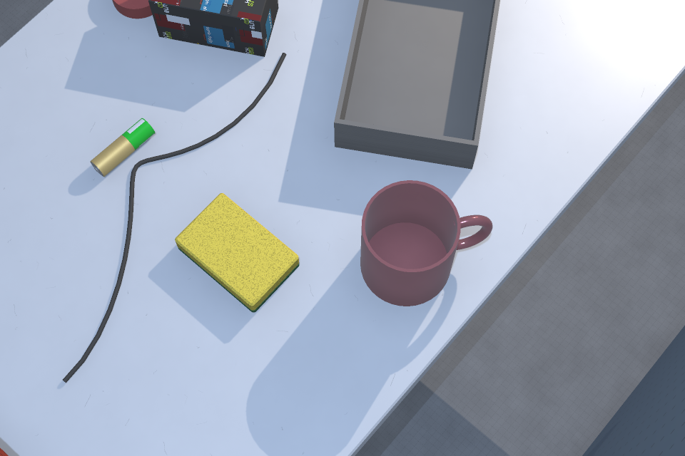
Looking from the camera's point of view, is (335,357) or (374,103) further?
(374,103)

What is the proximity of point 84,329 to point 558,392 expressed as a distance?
1.155 meters

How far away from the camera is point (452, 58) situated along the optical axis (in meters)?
1.166

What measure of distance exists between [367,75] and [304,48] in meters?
0.076

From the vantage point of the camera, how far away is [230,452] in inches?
40.01

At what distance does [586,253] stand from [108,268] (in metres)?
1.231

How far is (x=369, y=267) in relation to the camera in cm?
102.2

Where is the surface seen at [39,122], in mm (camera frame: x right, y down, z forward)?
(-318, -111, 1144)

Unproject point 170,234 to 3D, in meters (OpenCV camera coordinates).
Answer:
(-0.173, 0.006, 1.097)

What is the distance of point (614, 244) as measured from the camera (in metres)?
2.102

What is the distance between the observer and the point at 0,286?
3.534 feet

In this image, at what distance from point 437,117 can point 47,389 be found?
47.8cm

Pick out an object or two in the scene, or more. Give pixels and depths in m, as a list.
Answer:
- sponge (237, 252): 1.063 m

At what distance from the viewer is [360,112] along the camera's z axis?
114.3 cm

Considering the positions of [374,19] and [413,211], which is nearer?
[413,211]

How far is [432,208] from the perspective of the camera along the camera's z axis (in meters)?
1.043

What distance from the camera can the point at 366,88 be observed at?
3.785ft

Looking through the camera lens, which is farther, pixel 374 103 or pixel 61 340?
pixel 374 103
